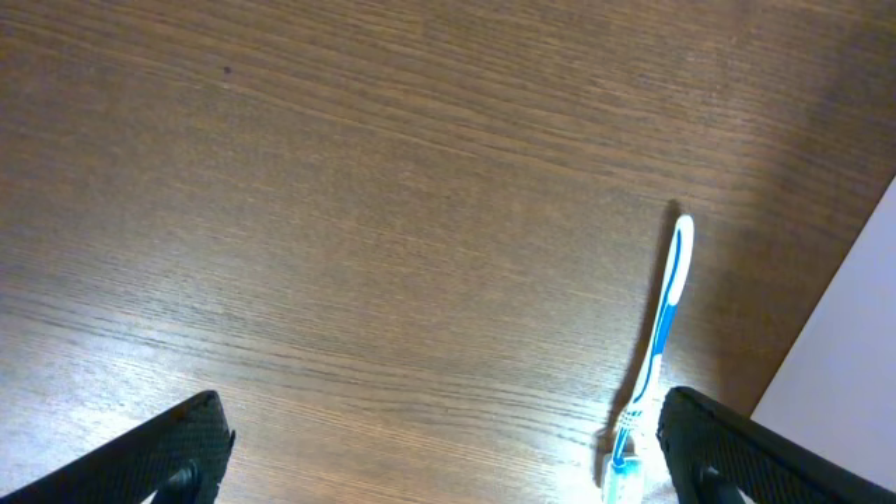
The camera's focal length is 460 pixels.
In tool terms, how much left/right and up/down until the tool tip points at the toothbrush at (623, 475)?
Right: 10.9 centimetres and down: 17.6 centimetres
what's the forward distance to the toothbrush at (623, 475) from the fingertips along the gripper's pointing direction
About 12.1 centimetres
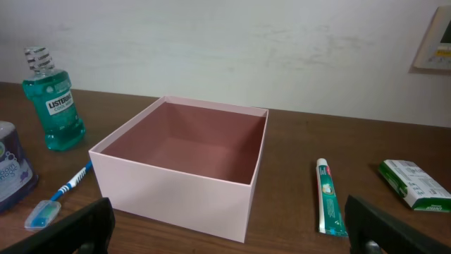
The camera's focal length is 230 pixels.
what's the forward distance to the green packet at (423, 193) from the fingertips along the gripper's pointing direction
About 17.8 centimetres
